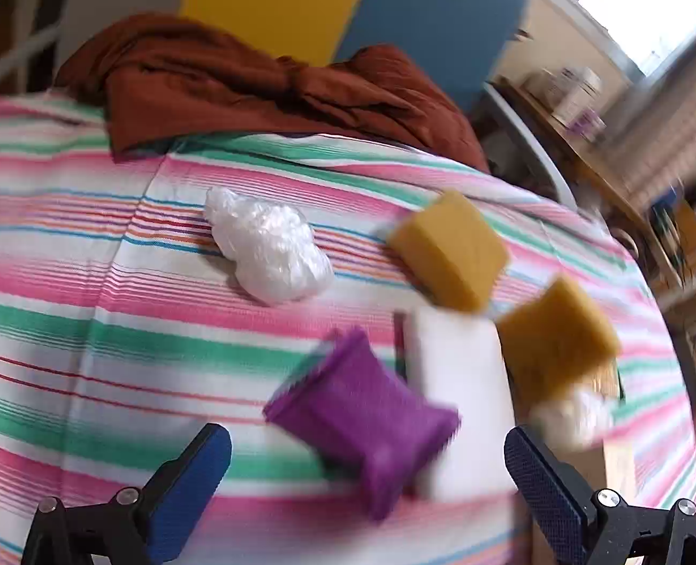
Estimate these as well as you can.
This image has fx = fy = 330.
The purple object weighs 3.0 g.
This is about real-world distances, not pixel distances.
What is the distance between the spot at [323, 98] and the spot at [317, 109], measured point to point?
Around 0.010 m.

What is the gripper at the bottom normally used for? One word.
Grasping

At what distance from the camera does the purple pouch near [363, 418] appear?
The depth is 0.108 m.

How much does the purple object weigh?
3.0 g

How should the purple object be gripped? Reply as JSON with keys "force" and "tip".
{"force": "gentle", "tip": "close the fingers slowly around its middle"}

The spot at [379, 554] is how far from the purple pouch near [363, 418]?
It's about 0.065 m.

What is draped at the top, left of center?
A reddish-brown cloth

